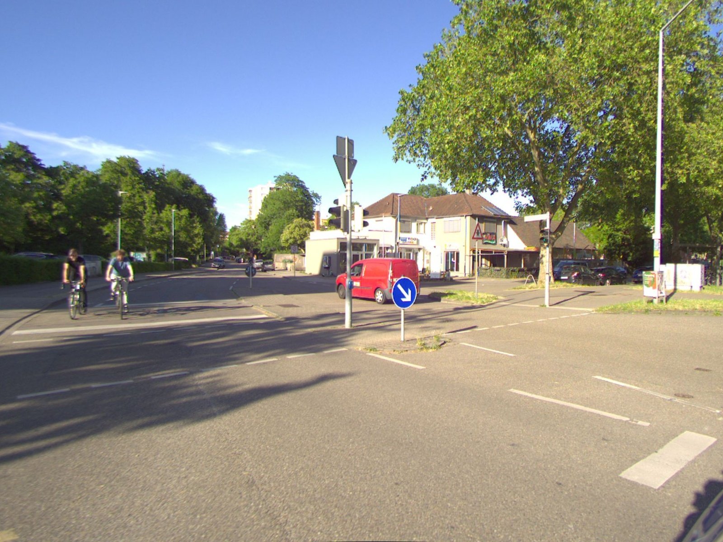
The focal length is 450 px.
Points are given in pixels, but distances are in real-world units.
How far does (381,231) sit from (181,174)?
47.3 meters

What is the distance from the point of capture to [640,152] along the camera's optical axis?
2070 centimetres

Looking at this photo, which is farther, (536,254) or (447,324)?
(536,254)

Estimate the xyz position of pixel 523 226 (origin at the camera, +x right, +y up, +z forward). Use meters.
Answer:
(19.14, 5.01, 52.04)

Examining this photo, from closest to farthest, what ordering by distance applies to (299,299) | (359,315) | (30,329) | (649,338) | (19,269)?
(649,338)
(30,329)
(359,315)
(299,299)
(19,269)

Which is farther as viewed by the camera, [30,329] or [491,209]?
[491,209]

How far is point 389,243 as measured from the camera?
166 ft

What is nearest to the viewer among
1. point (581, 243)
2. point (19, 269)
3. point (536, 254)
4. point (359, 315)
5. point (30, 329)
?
point (30, 329)

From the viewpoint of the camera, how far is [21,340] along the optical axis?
344 inches

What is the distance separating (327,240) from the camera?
45.6m

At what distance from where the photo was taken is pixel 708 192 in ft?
79.2

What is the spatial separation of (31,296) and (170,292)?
5.56 meters

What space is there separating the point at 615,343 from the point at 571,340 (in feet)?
2.54

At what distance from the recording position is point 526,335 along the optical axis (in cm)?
949

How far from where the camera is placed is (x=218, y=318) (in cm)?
1203

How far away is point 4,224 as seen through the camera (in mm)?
43032

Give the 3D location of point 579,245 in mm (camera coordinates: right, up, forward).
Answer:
(25912, 2853, 52302)

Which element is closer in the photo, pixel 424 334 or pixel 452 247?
pixel 424 334

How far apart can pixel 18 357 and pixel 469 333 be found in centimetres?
817

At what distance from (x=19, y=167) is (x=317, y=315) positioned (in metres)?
64.0

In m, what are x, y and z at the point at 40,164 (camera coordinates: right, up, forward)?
(-43.38, 13.87, 62.29)

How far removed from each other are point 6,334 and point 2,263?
15000mm

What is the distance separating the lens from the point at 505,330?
10.0m
